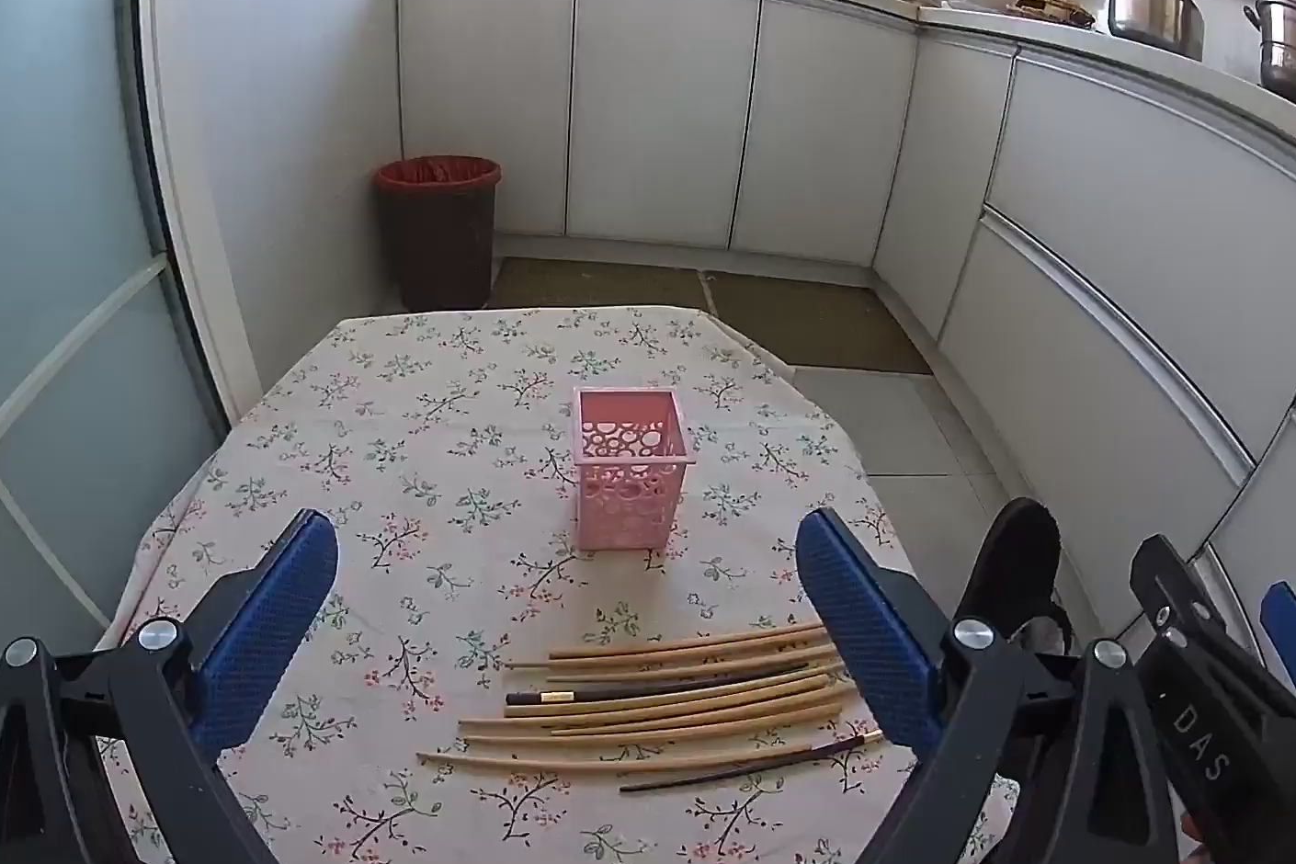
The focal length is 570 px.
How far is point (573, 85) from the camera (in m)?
1.154
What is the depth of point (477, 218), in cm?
110.3
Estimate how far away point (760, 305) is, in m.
1.297
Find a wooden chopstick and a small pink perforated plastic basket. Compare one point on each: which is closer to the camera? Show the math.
Wooden chopstick: pixel (685, 643), depth: about 34.0 cm
Small pink perforated plastic basket: pixel (639, 503), depth: about 37.8 cm
Comparison: 34.0 < 37.8
Answer: wooden chopstick
